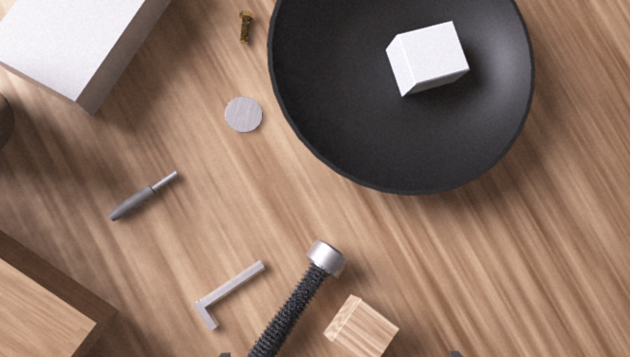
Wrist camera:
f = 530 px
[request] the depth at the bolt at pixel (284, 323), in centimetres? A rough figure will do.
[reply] 32
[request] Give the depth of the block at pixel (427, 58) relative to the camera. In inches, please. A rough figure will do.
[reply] 13
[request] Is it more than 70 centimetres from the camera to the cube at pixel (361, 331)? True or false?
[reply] False
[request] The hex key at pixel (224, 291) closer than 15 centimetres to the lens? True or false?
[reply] False
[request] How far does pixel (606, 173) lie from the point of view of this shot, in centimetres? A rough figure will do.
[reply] 38
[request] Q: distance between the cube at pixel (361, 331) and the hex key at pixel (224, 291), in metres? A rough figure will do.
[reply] 0.09
